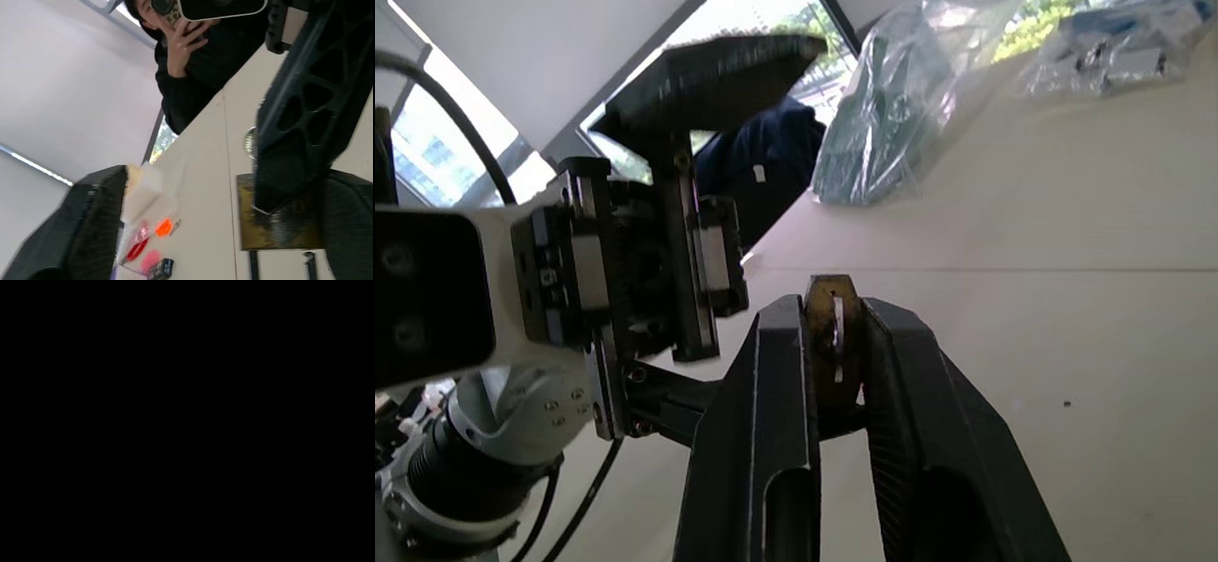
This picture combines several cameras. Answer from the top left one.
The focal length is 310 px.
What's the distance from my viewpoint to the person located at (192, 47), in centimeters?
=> Seen from the camera, the person located at (192, 47) lies at a depth of 87.8 centimeters.
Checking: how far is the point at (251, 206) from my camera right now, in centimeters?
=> The point at (251, 206) has a depth from the camera of 9.8 centimeters.
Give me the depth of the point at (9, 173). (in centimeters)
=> The point at (9, 173) is at a depth of 91.3 centimeters.
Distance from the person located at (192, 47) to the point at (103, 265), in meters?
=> The vector from the point at (103, 265) to the person located at (192, 47) has a length of 0.854 meters.
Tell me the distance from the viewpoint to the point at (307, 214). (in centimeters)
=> The point at (307, 214) is at a depth of 9.3 centimeters.
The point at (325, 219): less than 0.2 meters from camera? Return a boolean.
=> True
